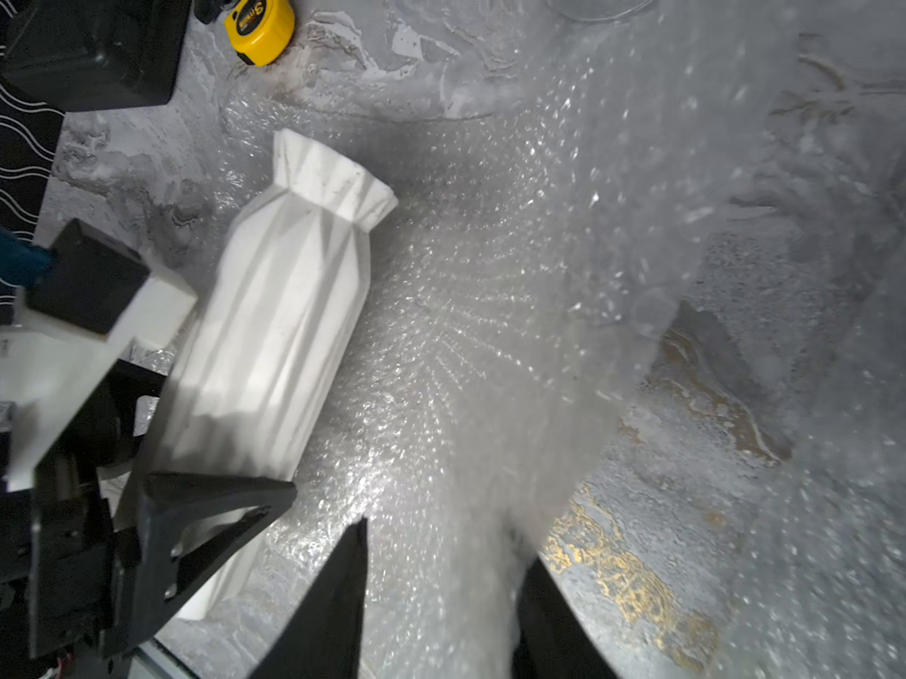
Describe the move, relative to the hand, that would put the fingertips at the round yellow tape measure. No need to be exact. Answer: Estimate: 151 millimetres to the left, 161 millimetres up and 321 millimetres forward.
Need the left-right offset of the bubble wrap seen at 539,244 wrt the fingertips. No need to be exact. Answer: Best guess: 59 millimetres to the right.
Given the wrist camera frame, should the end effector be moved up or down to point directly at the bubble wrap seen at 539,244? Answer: Up, as the camera sees it.
